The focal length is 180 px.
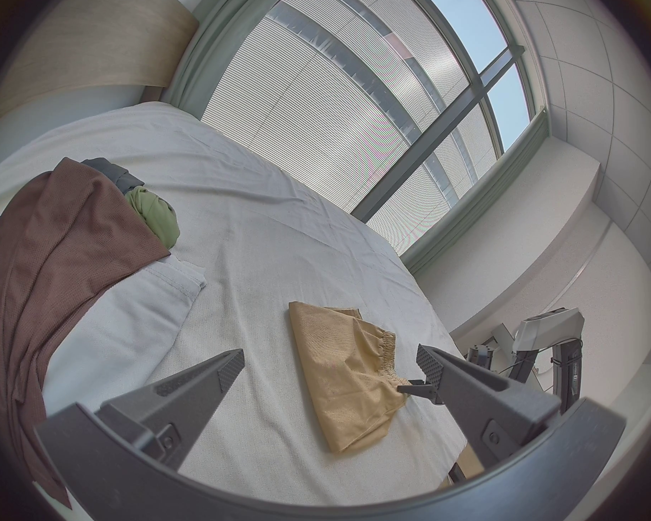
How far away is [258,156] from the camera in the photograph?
918mm

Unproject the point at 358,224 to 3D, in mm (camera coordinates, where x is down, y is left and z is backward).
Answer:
(-263, -237, -1318)

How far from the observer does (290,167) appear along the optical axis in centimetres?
116.7

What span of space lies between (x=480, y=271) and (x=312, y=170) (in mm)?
1907

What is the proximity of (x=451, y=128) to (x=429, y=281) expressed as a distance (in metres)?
1.553

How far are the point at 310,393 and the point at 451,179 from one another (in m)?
1.930

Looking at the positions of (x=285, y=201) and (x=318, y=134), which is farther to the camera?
(x=318, y=134)

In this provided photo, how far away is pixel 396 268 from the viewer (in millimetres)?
1163

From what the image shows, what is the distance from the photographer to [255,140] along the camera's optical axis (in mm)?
982

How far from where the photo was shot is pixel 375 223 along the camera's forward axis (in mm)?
1599

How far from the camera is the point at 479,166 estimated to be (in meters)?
1.393

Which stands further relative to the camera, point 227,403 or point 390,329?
point 390,329

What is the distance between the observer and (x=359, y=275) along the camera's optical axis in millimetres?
673

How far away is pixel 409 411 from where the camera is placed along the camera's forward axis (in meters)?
0.331

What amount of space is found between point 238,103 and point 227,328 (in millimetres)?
1201

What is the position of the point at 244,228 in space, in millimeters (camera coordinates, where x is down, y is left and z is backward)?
(-77, 194, -420)

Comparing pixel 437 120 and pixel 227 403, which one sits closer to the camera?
pixel 227 403

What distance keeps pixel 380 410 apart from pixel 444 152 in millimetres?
1778

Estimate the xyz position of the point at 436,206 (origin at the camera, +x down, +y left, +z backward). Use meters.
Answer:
(-0.528, -1.091, -1.604)

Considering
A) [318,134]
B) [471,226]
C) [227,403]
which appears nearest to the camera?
[227,403]

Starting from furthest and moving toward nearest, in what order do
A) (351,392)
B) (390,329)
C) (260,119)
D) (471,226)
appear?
(471,226) → (260,119) → (390,329) → (351,392)

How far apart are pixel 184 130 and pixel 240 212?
53.2 centimetres

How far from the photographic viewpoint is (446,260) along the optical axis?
6.092ft
